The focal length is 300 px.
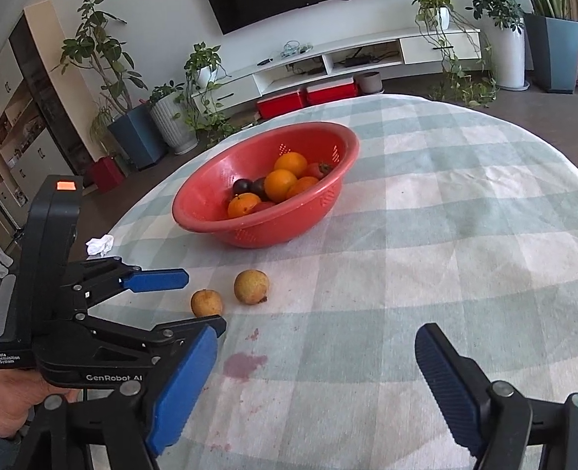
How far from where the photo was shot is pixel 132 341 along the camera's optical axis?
163 millimetres

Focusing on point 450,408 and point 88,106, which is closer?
point 450,408

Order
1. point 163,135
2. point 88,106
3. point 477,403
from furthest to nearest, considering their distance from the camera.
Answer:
point 88,106 → point 163,135 → point 477,403

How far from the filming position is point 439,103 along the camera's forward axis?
0.41 m

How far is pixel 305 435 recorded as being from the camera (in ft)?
0.48

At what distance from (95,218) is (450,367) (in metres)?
2.72

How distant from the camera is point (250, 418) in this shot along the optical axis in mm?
166

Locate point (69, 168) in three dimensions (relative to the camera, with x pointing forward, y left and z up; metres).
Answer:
(2.791, 2.569, 0.789)

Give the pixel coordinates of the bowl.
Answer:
[214, 220]

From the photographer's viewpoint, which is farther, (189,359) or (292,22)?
(292,22)

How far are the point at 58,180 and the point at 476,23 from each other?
2240mm

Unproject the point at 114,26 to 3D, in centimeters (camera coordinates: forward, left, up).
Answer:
(190.5, 161.4, 187.9)

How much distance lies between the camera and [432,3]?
50.10 inches

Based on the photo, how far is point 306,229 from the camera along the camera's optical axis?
27.0 cm

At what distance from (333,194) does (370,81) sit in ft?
6.38

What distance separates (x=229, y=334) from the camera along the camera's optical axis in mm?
224

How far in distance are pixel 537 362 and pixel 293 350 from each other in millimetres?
160

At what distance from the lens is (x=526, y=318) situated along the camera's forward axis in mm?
142
